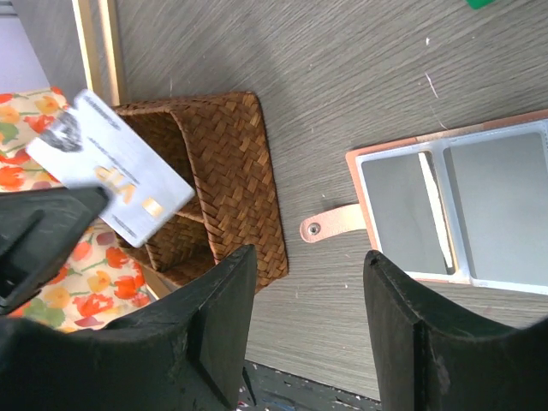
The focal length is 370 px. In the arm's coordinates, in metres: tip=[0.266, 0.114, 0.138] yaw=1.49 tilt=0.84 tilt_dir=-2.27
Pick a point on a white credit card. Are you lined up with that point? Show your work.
White credit card: pixel (111, 181)
Where the gripper would land, going straight down: (441, 179)
Offset right in the picture ≈ -0.144 m
Offset up in the picture ≈ 0.002 m
Picture right, in the arm's axes = (cos(yaw), sin(yaw)) = (cos(1.49), sin(1.49)) = (0.081, 0.997)
Picture up, in the arm's axes = (-sin(yaw), cos(yaw)) = (-0.997, 0.081)
Move = offset right * picture right + offset up * picture up = -0.144 * (0.081, 0.997) + 0.002 * (-0.997, 0.081) = (-0.014, -0.143) m
New position = tip + move = (0.266, 0.114) + (-0.014, -0.143) = (0.252, -0.029) m
Length of the move = sqrt((-0.014)^2 + (-0.143)^2) = 0.144 m
Lined up (within 0.02 m)? 0.144 >= 0.02, so no
